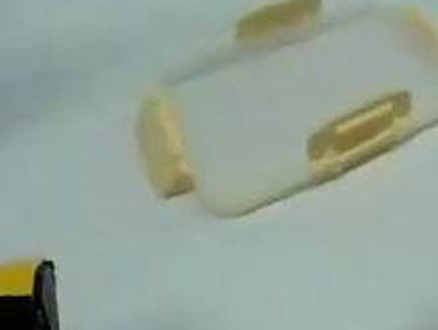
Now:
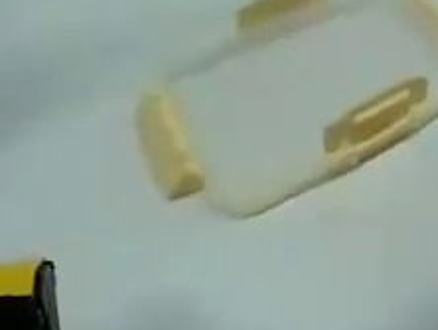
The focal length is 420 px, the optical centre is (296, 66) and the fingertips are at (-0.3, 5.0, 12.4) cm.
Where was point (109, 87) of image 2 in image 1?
[111, 91]
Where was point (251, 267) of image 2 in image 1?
[237, 265]
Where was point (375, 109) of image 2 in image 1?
[358, 120]
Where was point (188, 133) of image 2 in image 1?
[183, 136]
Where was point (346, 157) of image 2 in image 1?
[330, 165]
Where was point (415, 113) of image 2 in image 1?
[399, 125]
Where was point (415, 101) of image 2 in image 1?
[398, 114]
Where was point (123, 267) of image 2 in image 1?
[116, 263]
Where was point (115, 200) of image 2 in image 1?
[112, 199]
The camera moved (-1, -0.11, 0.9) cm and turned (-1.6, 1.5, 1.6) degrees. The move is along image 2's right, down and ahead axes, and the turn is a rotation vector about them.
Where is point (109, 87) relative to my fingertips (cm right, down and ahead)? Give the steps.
Match in image 1: (111, 91)
Lens distortion: large, but it has little effect on this depth
Corrected for the turn = (111, 91) rotated by (1.6, -1.5, -1.6) degrees = (99, 85)
Parallax in x = 99 - 109 = -10 px
Pixels from centre = 99 - 296 = -197 px
Depth = (focal length × move right - pixels from centre × move ahead) / parallax = (420 × (-1) - (-197) × 0.9) / (-10) = (-420 - (-177.3)) / (-10) = -242.7 / (-10) = 24.3 cm
Right of the camera ≈ -11.7 cm
Down from the camera ≈ 1.3 cm
From the fingertips = (right, down, depth) - fingertips = (-11.7, 1.3, 24.3) - (-0.3, 5.0, 12.4) = (-11.4, -3.7, 11.9) cm
Between the fingers? no
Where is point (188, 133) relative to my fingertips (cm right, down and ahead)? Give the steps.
Match in image 1: (183, 136)
Lens distortion: too large to triangulate
Estimated depth ≈ 21.8 cm
Right of the camera ≈ -5.8 cm
Down from the camera ≈ 3.6 cm
From the fingertips = (right, down, depth) - fingertips = (-5.8, 3.6, 21.8) - (-0.3, 5.0, 12.4) = (-5.5, -1.4, 9.4) cm
Between the fingers? no
